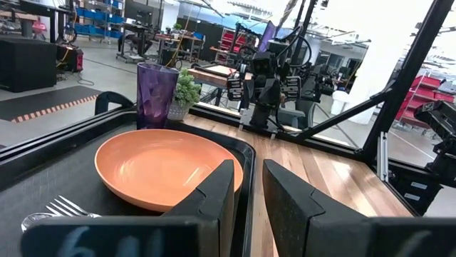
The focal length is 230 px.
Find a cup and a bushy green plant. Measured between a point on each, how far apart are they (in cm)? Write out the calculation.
Cup: pixel (157, 77), depth ≈ 48.1 cm
Bushy green plant: pixel (186, 96), depth ≈ 63.3 cm
Difference in the image plane ≈ 3.6 cm
Depth difference = 63.3 - 48.1 = 15.2 cm
Straight-line distance = √(difference in the image plane² + depth difference²) = √(3.6² + 15.2²) = 15.6 cm
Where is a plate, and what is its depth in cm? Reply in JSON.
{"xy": [154, 163], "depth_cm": 43.8}
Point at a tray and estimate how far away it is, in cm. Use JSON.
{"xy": [64, 175], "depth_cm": 34.9}
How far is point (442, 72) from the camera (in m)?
4.387
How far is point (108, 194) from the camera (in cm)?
33.6
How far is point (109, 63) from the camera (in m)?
5.084
